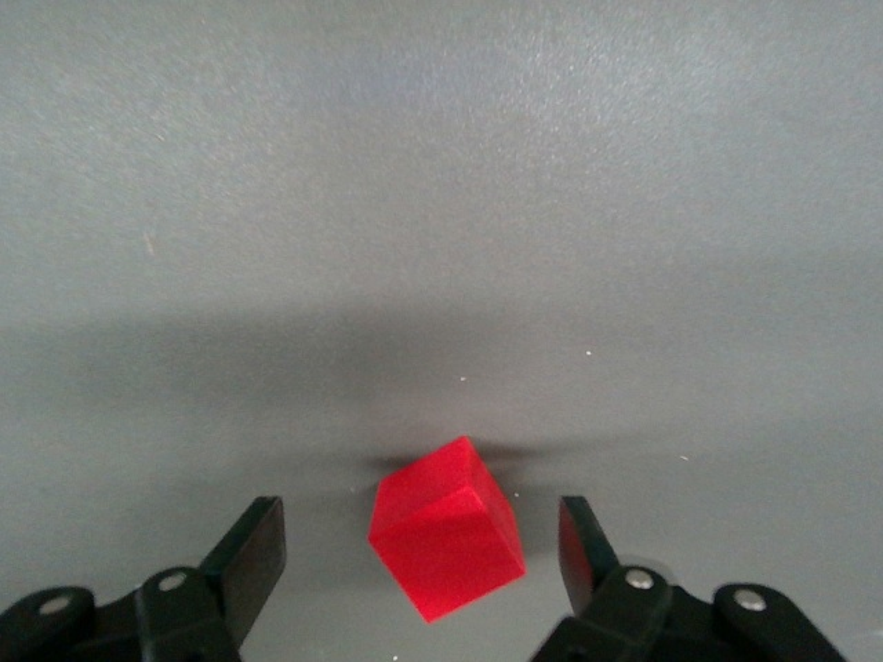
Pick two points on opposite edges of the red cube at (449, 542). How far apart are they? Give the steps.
Real span ≈ 4.8 cm
Endpoints: (406, 465), (481, 597)
Span in the image = √((481 − 406)² + (597 − 465)²) = 152 px
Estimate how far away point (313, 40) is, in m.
0.155
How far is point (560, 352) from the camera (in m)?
0.176
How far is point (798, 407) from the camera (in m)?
0.183
